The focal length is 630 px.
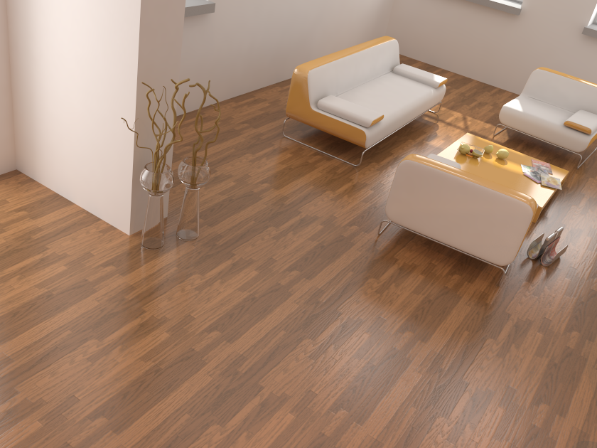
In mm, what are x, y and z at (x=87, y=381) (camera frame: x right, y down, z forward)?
(-995, 741, 2932)

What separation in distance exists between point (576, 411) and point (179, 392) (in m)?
2.09

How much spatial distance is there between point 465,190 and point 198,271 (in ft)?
5.80

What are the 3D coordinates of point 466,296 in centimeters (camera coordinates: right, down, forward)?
(109, 47, 411)

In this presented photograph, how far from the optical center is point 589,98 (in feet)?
21.8

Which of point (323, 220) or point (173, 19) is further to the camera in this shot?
point (323, 220)

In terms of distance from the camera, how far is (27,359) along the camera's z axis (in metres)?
2.98

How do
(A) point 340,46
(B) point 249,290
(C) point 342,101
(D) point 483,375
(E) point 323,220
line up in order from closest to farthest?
(D) point 483,375
(B) point 249,290
(E) point 323,220
(C) point 342,101
(A) point 340,46

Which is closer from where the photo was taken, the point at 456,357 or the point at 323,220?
the point at 456,357

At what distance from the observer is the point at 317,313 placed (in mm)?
3681

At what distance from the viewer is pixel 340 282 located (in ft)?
13.1

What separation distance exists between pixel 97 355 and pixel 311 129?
3.49m

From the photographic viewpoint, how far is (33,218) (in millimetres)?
3958

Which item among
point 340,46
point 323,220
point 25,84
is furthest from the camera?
point 340,46

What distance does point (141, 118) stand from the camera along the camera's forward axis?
11.9 feet

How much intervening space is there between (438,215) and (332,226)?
2.50 ft

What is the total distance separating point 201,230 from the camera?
13.8 feet

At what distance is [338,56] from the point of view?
5885mm

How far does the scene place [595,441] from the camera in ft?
10.6

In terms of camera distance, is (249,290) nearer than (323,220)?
Yes

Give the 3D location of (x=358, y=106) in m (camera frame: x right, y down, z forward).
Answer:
(0.52, -1.03, 5.53)

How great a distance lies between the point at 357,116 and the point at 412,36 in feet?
12.7

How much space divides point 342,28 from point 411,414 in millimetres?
5673
